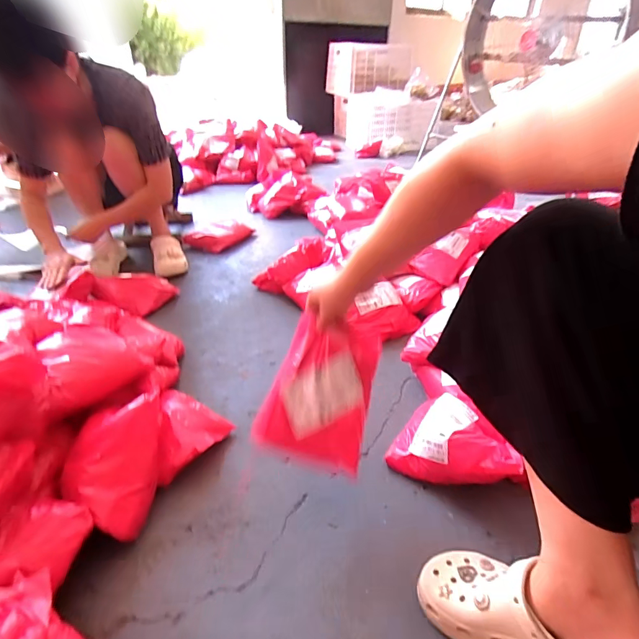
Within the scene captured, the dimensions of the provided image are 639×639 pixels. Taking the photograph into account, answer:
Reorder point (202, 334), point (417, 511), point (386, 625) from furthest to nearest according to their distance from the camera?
point (202, 334) > point (417, 511) > point (386, 625)

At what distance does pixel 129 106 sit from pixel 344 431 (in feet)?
3.649

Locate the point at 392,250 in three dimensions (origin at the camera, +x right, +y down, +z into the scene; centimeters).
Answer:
(8.3, -7.9, 46.1)

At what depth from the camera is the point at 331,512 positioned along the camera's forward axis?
0.648 meters

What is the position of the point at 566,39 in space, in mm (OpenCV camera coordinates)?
(1137, -1288, 1860)

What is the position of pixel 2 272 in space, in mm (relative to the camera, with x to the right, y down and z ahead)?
(-1049, -157, 1337)

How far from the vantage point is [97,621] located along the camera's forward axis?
515mm

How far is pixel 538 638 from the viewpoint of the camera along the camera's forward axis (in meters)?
0.422

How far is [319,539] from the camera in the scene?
0.613 metres

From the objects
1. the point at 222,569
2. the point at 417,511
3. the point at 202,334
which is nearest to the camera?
the point at 222,569

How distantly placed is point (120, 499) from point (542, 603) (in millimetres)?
548

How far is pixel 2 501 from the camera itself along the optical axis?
496mm

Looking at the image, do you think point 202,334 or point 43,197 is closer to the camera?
point 202,334

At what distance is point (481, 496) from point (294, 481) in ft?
1.012

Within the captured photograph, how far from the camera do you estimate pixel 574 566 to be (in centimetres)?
40.3

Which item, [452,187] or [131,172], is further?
[131,172]

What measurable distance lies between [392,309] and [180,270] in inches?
28.75

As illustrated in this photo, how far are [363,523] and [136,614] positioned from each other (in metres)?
0.332

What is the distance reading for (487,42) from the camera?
85.66 inches

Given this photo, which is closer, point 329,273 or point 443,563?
point 443,563

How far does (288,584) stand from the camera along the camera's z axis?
558mm

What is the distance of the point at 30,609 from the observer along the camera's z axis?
0.405m

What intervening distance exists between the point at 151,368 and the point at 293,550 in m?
0.408
